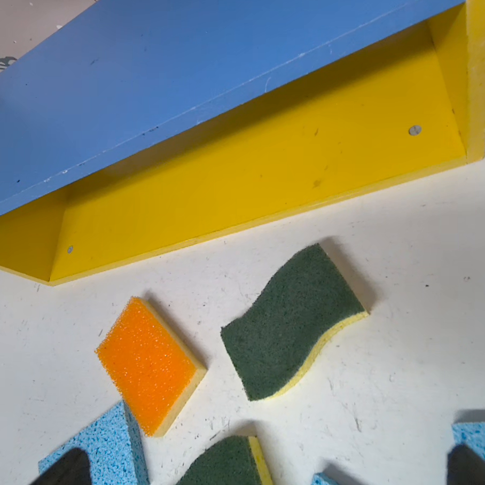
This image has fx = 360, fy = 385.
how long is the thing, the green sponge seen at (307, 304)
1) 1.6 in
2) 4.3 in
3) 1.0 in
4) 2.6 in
2)
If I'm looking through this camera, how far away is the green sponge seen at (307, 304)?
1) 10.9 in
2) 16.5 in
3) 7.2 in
1)
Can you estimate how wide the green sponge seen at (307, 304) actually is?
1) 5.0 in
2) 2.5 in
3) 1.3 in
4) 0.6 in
2)
